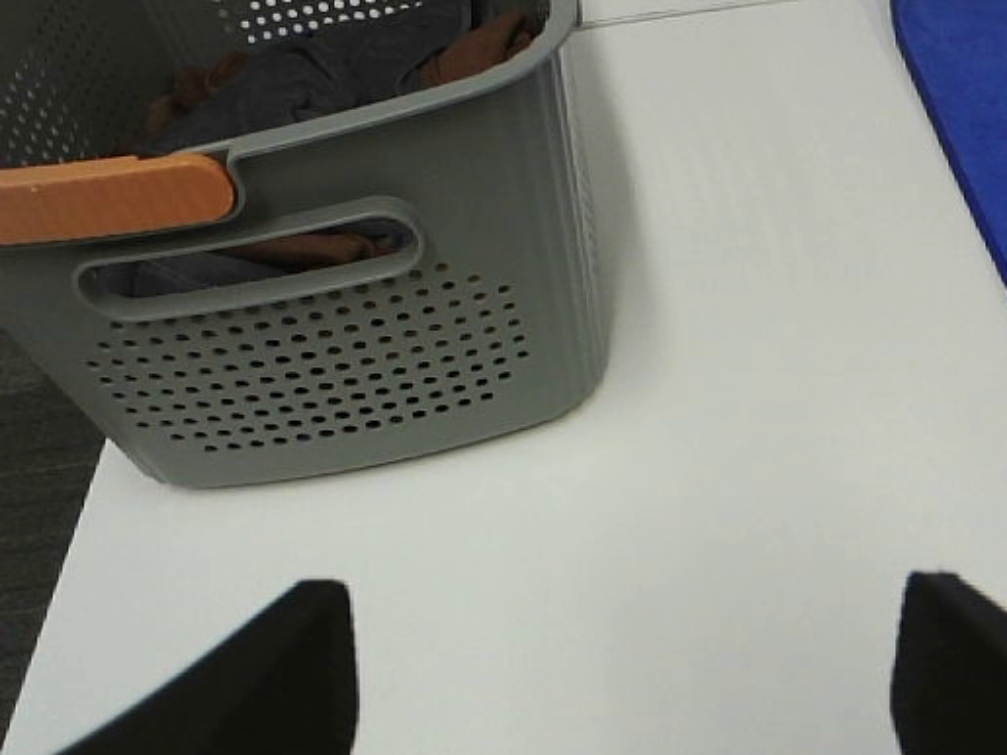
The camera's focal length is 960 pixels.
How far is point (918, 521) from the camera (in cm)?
41.0
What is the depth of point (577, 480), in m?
0.44
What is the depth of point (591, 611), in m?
0.40
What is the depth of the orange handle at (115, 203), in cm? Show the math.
Real size ≈ 2.5 cm
Endpoints: (111, 159), (119, 235)
Size in pixels = sqrt((119 - 111)^2 + (235 - 159)^2) = 76 px
Depth = focal length * real size / size in pixels = 960 * 2.5 / 76 = 31.6 cm
